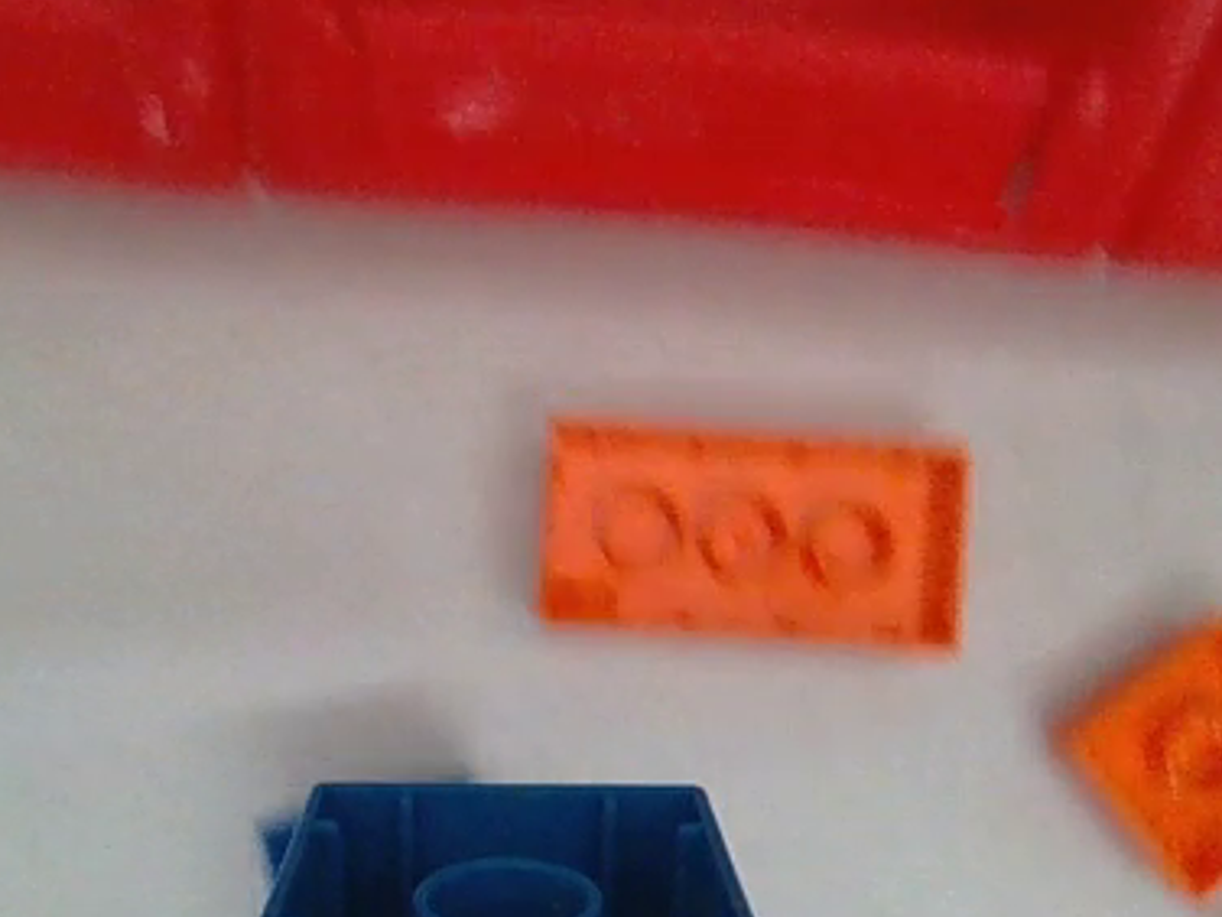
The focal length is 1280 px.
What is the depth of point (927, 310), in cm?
20.7
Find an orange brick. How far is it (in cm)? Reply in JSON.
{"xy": [1207, 752], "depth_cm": 19.7}
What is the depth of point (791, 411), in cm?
20.7
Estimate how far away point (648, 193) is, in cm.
17.6
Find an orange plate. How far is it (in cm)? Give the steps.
Location: (677, 531)
Opposite edges: (548, 521), (960, 550)
Apparent span = √((960 - 548)² + (550 - 521)²) = 413 px
True span ≈ 6.4 cm
Distance = focal length × true span / apparent span = 1280 × 6.4 / 413 = 19.8 cm
